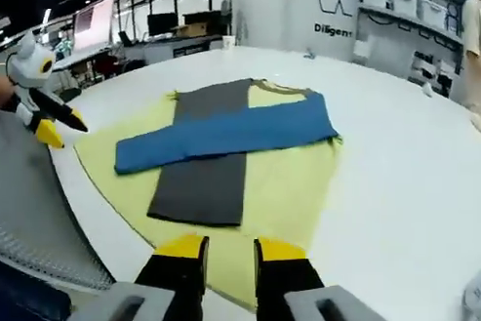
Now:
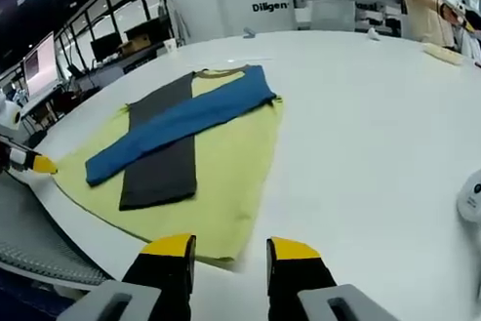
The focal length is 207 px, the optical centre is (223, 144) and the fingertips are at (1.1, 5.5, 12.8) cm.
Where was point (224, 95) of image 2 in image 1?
[284, 116]
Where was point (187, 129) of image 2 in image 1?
[241, 144]
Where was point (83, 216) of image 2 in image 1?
[103, 207]
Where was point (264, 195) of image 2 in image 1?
[311, 245]
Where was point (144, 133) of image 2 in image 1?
[191, 132]
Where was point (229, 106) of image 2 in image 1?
[288, 132]
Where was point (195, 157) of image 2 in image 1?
[245, 181]
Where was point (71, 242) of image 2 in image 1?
[83, 234]
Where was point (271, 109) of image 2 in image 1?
[331, 149]
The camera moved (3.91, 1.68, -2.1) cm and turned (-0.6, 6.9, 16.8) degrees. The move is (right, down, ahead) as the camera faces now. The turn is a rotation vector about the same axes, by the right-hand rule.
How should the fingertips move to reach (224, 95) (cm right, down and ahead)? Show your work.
Match in image 1: (284, 116)
Lens distortion: small
Corrected for the turn = (284, 116) rotated by (0.6, -6.9, -16.8) degrees = (248, 102)
Disparity in x = 248 − 224 = 24 px
Pixels from centre = 248 − 223 = 25 px
Depth = (focal length × move right − pixels from centre × move ahead) ÷ disparity = (207 × 3.91 − 25 × (-2.1)) ÷ 24 = (809.37 − (-52.5)) ÷ 24 = 861.87 ÷ 24 = 35.9 cm
Right of the camera ≈ 0.3 cm
Down from the camera ≈ -8.7 cm
Offset = (right, down, depth) − fingertips = (0.3, -8.7, 35.9) − (1.1, 5.5, 12.8) = (-0.8, -14.2, 23.1) cm
Between the fingers? no
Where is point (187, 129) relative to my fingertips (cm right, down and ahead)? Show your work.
Match in image 1: (241, 144)
Lens distortion: small
Corrected for the turn = (241, 144) rotated by (0.6, -6.9, -16.8) degrees = (215, 140)
Disparity in x = 215 − 187 = 28 px
Pixels from centre = 215 − 223 = -8 px
Depth = (focal length × move right − pixels from centre × move ahead) ÷ disparity = (207 × 3.91 − (-8) × (-2.1)) ÷ 28 = (809.37 − 16.8) ÷ 28 = 792.57 ÷ 28 = 28.3 cm
Right of the camera = (x − centre x) × depth ÷ focal length = (187 − 223) × 28.3 ÷ 207 = -4.9 cm
Down from the camera = (y − centre y) × depth ÷ focal length = (129 − 144) × 28.3 ÷ 207 = -2.1 cm
Offset = (right, down, depth) − fingertips = (-4.9, -2.1, 28.3) − (1.1, 5.5, 12.8) = (-6.0, -7.6, 15.5) cm
Between the fingers? no
